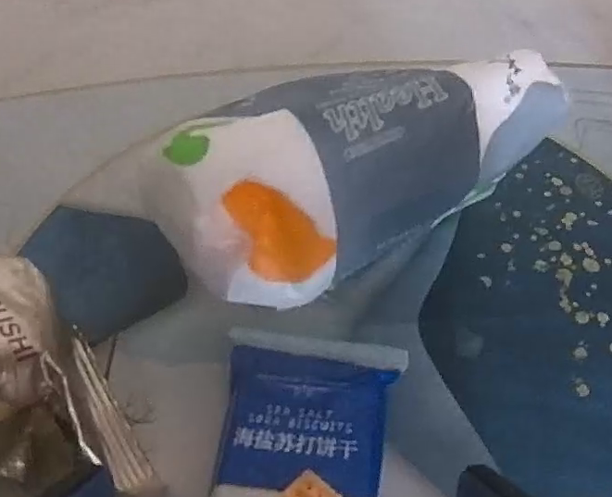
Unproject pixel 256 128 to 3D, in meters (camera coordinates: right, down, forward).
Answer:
(-0.011, -0.028, 0.158)

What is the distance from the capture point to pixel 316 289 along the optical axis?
7.43 inches

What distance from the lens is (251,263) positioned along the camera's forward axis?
0.569 ft

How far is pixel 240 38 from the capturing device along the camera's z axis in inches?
13.09

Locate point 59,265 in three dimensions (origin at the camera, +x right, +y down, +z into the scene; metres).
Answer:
(-0.087, 0.005, 0.234)

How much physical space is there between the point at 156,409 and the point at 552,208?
0.155 m

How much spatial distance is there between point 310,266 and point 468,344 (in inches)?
2.34

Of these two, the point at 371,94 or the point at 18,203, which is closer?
the point at 371,94

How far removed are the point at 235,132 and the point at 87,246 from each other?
0.348 ft

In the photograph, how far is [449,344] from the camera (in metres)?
0.204

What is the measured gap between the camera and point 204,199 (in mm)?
157

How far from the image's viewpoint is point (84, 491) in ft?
0.350

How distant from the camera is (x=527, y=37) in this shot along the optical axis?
0.327 metres

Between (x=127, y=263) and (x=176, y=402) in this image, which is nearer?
(x=176, y=402)

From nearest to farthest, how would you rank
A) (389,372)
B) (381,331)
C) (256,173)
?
(256,173) → (389,372) → (381,331)

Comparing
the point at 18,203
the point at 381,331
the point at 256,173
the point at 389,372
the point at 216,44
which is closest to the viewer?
the point at 256,173

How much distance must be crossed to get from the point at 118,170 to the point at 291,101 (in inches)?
4.82

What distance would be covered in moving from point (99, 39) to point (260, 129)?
0.226 m

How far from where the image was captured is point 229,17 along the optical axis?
1.146ft

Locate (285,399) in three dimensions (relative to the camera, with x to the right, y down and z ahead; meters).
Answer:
(-0.005, 0.039, 0.177)

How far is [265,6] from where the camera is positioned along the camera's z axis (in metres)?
0.355

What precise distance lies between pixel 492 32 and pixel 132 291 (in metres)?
0.222

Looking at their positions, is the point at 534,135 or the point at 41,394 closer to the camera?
the point at 41,394
